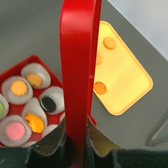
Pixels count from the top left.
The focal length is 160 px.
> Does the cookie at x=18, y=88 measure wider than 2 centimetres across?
yes
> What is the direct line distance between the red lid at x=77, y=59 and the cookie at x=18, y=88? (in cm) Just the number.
37.6
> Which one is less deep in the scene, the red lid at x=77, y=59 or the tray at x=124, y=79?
red lid
